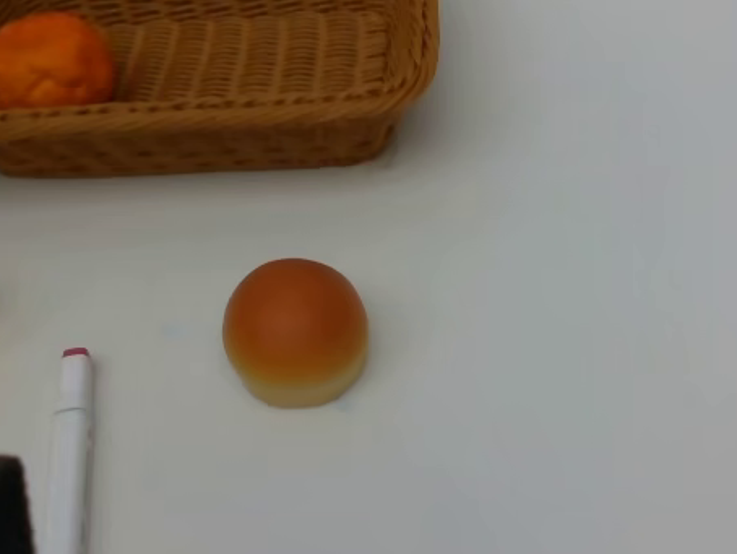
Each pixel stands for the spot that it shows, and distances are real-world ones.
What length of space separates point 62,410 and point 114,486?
0.042 metres

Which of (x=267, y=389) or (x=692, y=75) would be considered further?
(x=692, y=75)

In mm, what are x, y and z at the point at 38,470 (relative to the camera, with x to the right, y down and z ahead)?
(-143, 84, 436)

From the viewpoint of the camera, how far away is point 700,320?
458 millimetres

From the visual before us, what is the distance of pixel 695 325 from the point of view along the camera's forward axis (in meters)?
0.457

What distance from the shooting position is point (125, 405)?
454 millimetres

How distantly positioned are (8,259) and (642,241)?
324 mm

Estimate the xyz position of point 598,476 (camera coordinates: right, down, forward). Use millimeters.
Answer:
(95, 82, 412)

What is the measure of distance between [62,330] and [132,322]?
0.111 feet

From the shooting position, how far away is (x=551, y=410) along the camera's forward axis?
43.4 centimetres

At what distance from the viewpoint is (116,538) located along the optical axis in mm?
413

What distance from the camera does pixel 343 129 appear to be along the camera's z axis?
503mm

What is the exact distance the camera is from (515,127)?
55.2 centimetres

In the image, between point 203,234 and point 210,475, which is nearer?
point 210,475

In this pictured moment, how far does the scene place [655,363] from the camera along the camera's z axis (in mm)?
445

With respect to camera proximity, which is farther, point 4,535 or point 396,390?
point 396,390

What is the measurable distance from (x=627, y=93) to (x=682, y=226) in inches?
4.12
